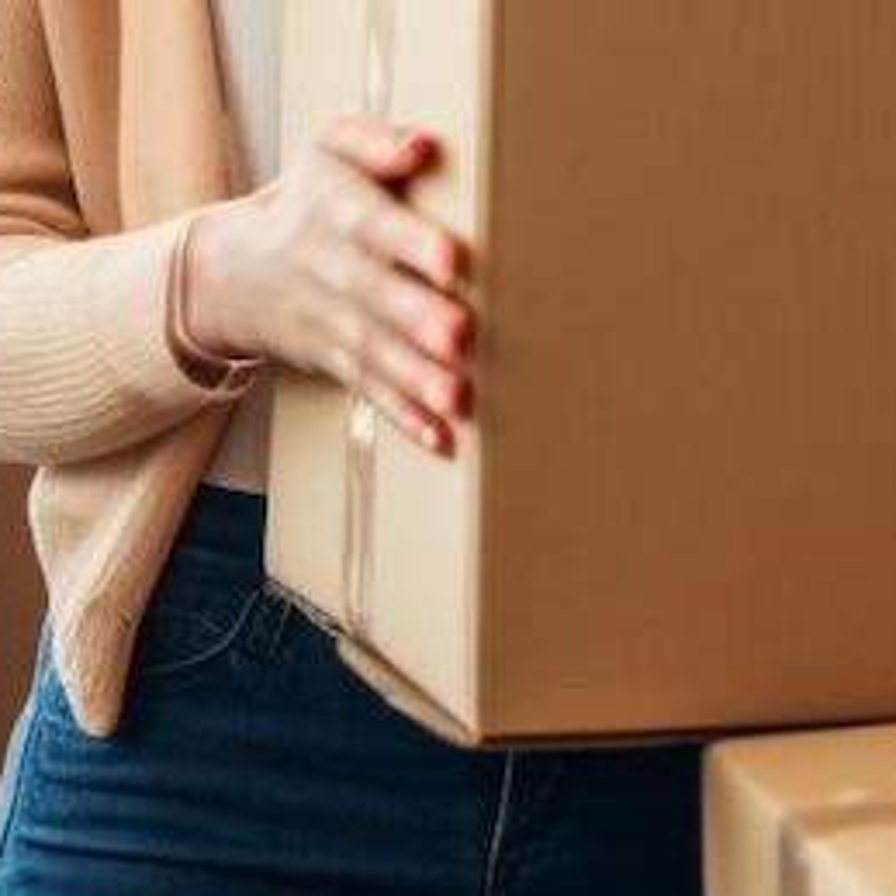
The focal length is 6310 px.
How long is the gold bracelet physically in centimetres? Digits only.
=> 7
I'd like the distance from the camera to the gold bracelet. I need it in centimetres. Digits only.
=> 272
